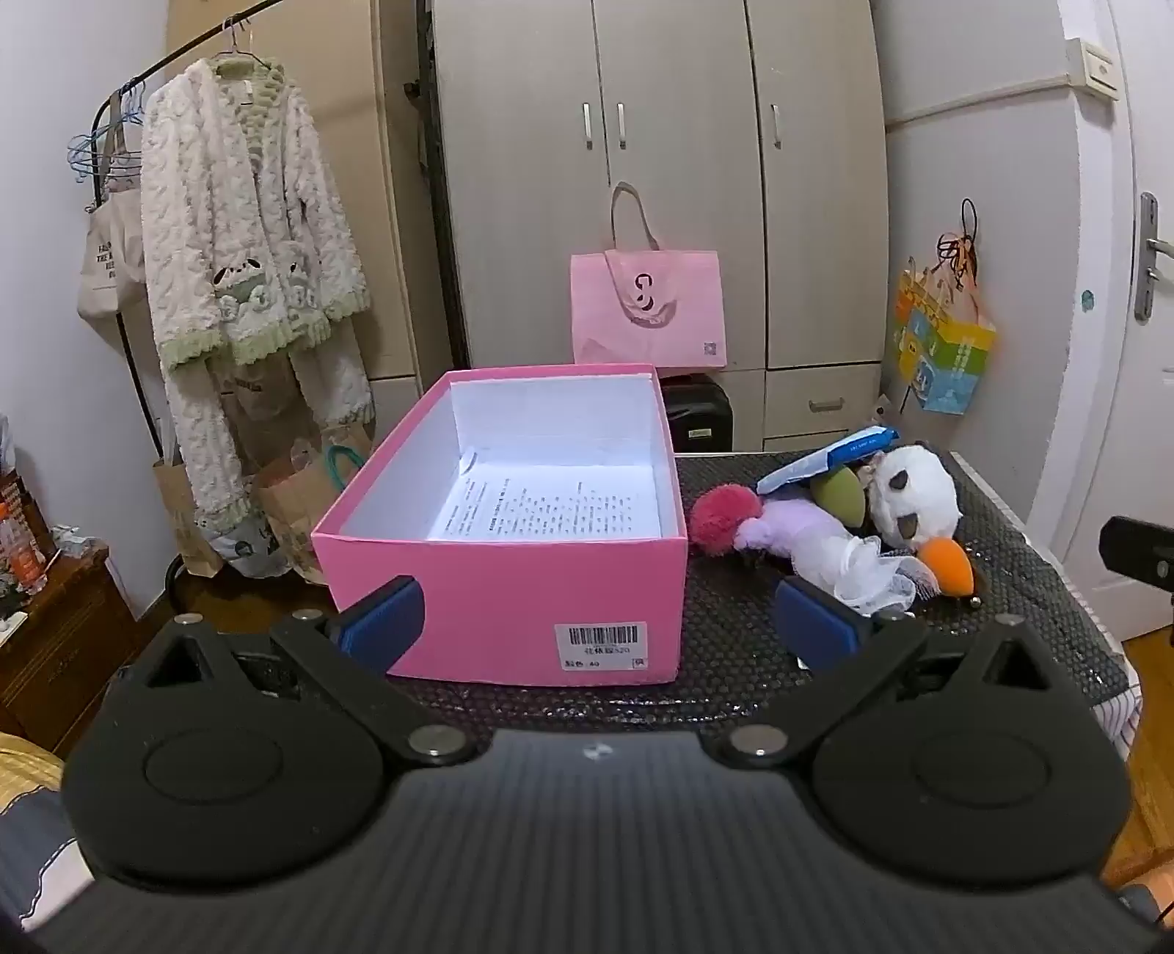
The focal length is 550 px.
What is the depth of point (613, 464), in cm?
55.7
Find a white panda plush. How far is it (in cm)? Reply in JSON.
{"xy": [907, 481], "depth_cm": 37.1}
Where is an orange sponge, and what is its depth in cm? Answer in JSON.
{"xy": [939, 555], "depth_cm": 34.1}
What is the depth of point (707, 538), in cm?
41.3
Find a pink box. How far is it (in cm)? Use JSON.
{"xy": [523, 492], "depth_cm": 52.4}
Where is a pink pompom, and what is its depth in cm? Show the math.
Position in the image: (719, 511)
Edge pixels: (697, 544), (745, 487)
Size in the image = √((745 − 697)² + (544 − 487)²) = 75 px
Actual size ≈ 5.8 cm
Distance = focal length × actual size ÷ size in the image = 550 × 5.8 ÷ 75 = 42.5 cm
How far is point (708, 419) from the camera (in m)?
1.09
